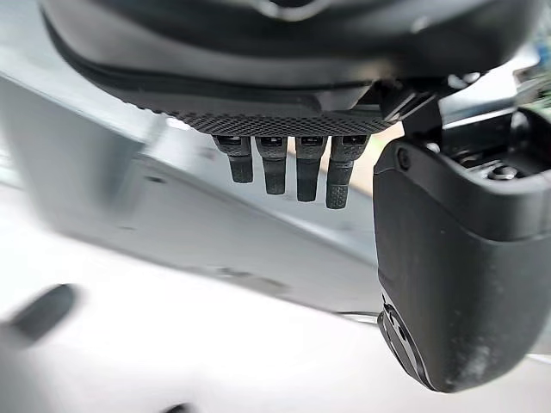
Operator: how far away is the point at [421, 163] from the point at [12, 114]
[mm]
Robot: approx. 321 mm
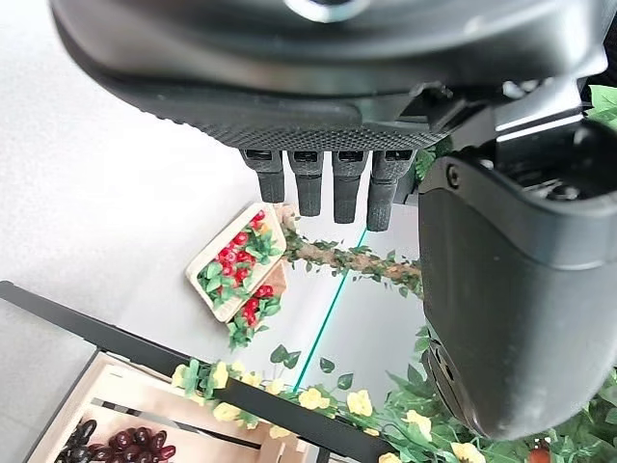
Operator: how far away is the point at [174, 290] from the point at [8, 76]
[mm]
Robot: approx. 644 mm
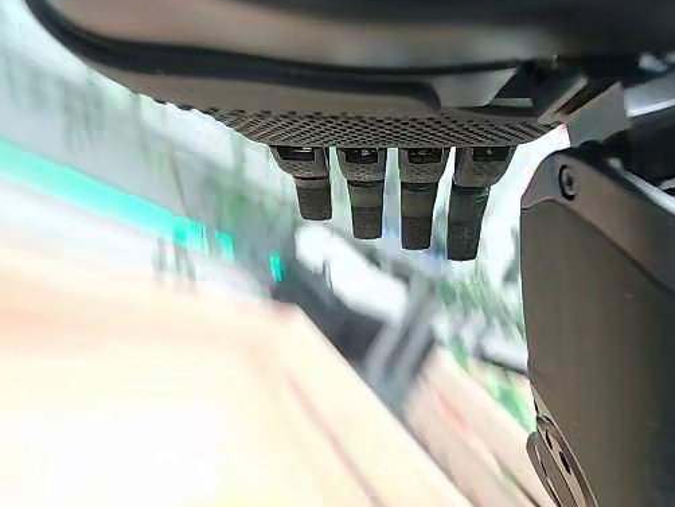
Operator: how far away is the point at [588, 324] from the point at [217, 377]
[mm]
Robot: approx. 475 mm
